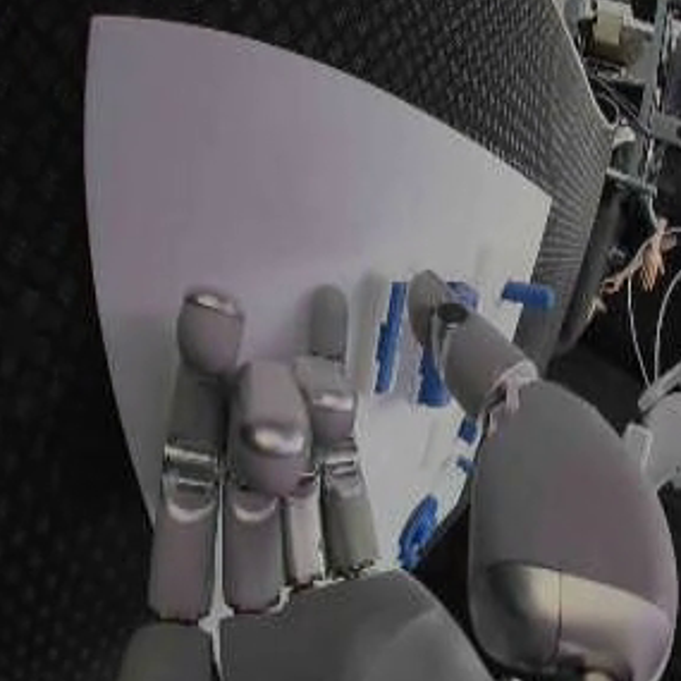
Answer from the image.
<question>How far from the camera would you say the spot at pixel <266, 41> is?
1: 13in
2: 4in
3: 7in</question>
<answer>2</answer>
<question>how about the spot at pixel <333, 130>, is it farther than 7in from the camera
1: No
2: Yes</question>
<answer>1</answer>
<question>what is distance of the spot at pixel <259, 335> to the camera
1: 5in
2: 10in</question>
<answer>1</answer>
